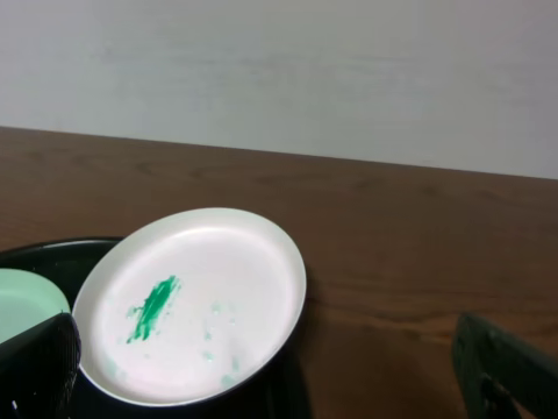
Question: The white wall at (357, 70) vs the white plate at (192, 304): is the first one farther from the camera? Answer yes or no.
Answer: yes

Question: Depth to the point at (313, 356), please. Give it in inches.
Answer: That's 11.3 inches.

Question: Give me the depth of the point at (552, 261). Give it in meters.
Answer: Approximately 0.393 meters.

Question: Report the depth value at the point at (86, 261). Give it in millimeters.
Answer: That's 351 millimeters.

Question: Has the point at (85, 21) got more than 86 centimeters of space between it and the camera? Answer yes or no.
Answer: no

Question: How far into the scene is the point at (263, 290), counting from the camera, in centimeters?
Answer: The camera is 29.9 centimeters from the point at (263, 290).

